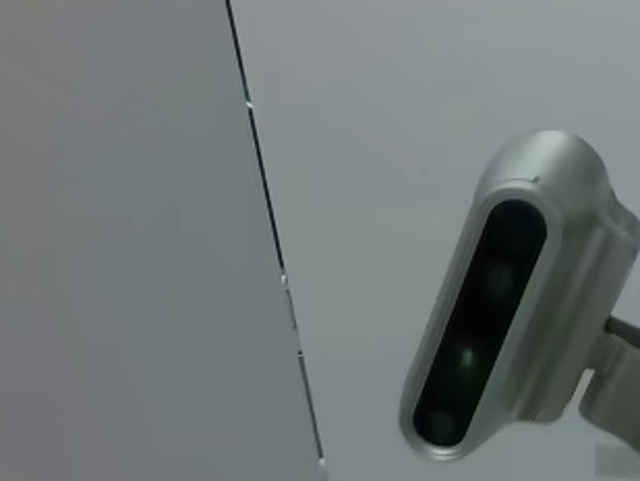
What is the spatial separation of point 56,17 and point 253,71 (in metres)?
0.223

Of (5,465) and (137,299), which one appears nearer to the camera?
(5,465)

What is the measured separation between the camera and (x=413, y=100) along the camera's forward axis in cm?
88.3

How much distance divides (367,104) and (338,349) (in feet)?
0.573

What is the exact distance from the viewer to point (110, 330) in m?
0.689

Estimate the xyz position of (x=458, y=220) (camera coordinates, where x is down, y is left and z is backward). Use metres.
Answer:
(-0.013, -0.095, -0.864)

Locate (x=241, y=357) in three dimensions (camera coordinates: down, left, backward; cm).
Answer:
(7.7, 5.1, -82.0)

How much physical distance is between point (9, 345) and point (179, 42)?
32.3cm

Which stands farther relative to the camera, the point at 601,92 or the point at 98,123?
the point at 601,92

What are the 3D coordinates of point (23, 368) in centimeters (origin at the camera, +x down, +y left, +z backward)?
(6.2, 14.4, -60.9)

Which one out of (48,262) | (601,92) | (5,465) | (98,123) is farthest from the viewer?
(601,92)

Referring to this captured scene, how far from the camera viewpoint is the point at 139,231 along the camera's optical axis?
0.748 m

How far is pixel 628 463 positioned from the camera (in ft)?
2.655

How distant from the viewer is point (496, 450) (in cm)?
84.3

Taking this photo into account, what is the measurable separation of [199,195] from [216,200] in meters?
0.022

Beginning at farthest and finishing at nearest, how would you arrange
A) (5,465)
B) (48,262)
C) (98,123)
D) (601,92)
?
(601,92)
(98,123)
(48,262)
(5,465)

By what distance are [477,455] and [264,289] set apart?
0.185 metres

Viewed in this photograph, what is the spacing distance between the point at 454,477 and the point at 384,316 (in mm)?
121

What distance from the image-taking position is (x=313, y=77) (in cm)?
91.1

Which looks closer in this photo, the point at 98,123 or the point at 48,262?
the point at 48,262

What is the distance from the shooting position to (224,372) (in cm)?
79.4

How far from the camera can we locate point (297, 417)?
875mm

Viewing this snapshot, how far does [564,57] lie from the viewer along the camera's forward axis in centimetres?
84.7
